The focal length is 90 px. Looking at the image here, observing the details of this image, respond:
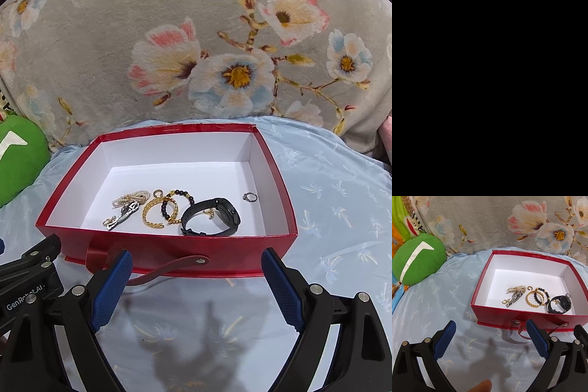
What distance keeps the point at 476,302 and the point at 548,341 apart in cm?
16.4

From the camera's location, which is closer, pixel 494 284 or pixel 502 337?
pixel 502 337

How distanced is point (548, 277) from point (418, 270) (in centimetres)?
63.8

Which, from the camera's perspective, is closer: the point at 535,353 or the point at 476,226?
the point at 535,353

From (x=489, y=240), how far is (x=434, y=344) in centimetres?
47.8

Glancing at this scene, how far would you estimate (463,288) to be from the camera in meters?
0.34

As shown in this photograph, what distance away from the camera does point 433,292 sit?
13.29 inches

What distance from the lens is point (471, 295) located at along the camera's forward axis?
31.2 cm

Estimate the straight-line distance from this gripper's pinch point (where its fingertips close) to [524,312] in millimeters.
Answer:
65

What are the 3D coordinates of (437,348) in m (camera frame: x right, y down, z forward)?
(-0.046, 0.048, 0.062)

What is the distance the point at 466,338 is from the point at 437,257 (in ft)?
1.53

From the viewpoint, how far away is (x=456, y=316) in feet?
0.86

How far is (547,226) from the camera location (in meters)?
0.27

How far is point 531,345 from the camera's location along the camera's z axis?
0.618 ft

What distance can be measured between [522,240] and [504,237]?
92mm

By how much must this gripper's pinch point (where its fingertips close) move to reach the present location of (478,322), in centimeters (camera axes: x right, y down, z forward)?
(-3.1, 4.4, 11.4)

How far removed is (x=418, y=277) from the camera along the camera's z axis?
1.297 feet

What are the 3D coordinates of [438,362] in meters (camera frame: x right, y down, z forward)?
(-0.136, 0.182, 0.166)

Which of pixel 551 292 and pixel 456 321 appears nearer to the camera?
pixel 456 321

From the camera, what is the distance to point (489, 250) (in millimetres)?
425

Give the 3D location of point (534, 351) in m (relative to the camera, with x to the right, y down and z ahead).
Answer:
(0.108, 0.141, 0.175)

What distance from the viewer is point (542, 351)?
0.06 metres

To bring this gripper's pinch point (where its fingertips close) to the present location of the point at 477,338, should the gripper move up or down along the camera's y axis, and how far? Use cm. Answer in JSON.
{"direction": "down", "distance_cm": 7.9}

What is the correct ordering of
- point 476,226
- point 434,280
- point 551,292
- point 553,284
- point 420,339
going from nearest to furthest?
point 420,339 → point 551,292 → point 553,284 → point 476,226 → point 434,280

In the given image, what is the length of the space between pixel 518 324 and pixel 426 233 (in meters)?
0.69

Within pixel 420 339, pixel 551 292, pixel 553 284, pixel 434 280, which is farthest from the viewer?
pixel 434 280

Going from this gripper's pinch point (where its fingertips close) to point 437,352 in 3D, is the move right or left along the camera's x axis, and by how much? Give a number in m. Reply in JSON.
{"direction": "left", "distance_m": 0.046}
